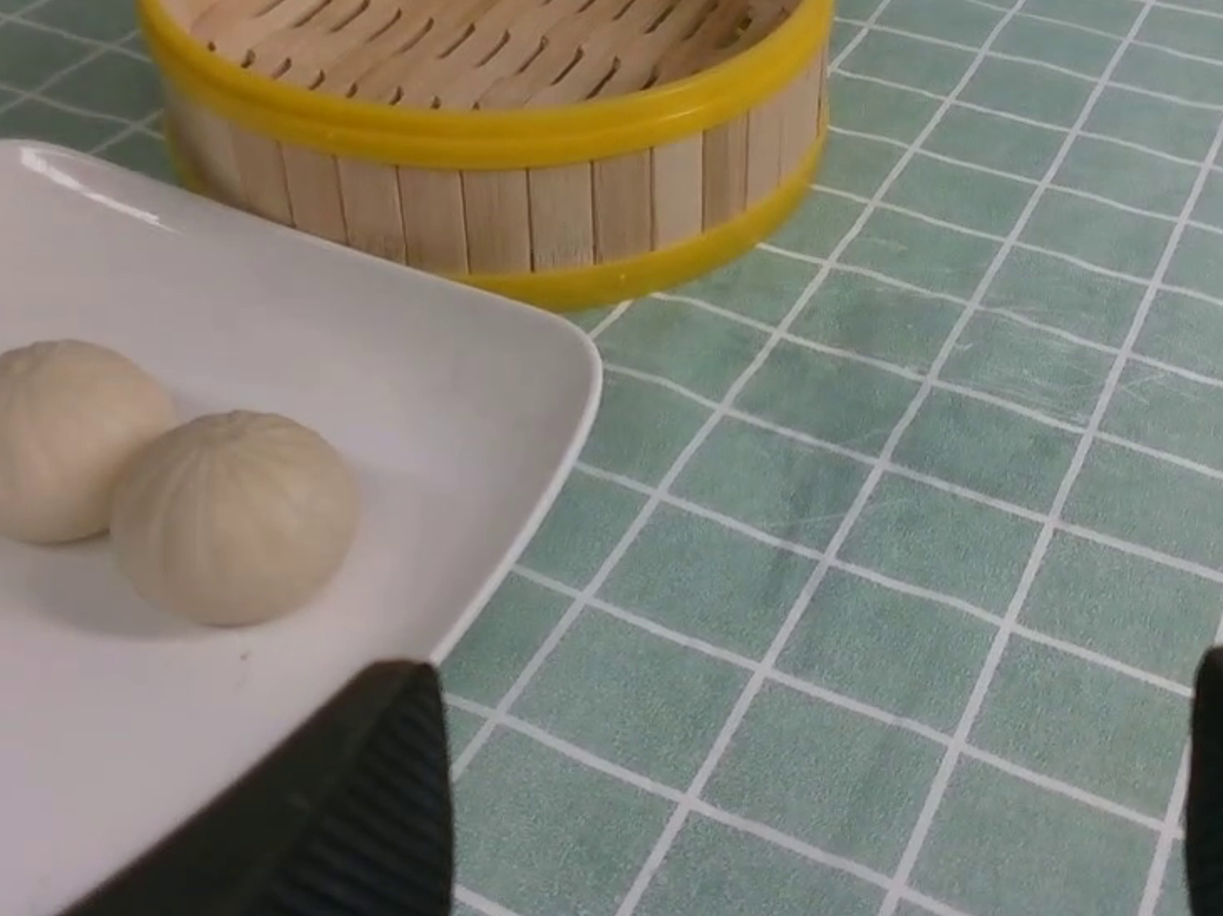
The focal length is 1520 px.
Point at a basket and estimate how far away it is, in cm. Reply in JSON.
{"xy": [488, 15], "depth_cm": 55.2}
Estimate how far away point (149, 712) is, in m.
0.336
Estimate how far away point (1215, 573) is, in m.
0.388
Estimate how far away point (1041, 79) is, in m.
0.588
